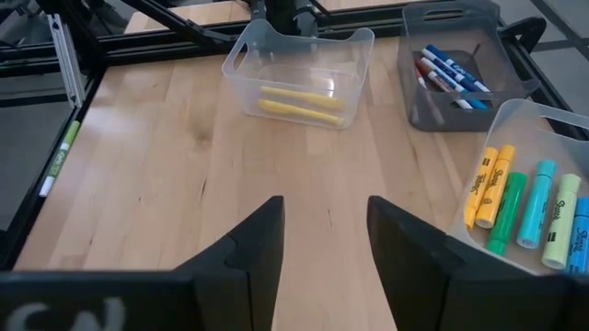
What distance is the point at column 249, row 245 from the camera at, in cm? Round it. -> 7 cm
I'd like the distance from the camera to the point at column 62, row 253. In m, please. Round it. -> 0.37 m
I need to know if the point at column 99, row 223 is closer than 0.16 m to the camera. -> nope
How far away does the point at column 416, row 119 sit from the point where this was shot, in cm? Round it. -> 41 cm
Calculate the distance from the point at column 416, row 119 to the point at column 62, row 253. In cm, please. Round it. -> 49 cm
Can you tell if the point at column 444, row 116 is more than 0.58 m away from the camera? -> nope
